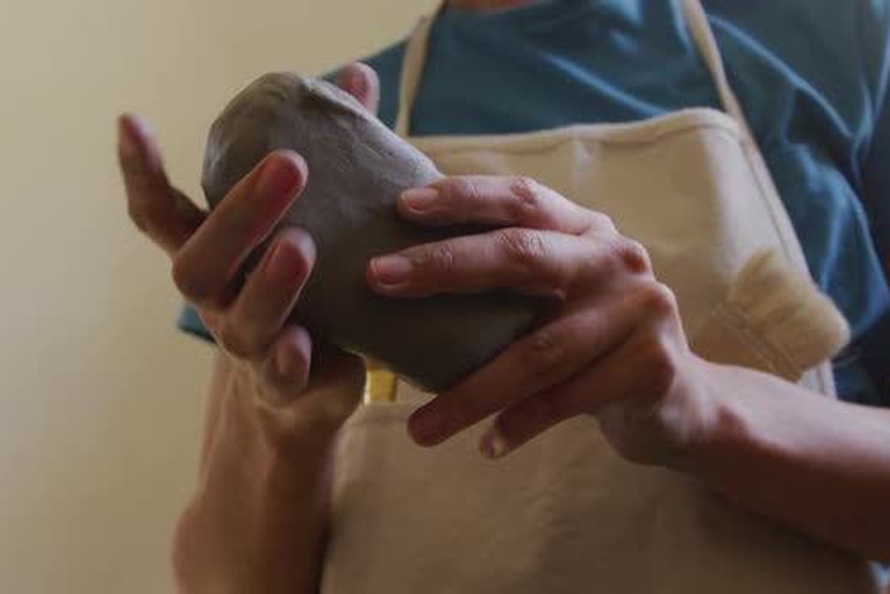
object width the lump of grey clay (inches):
3
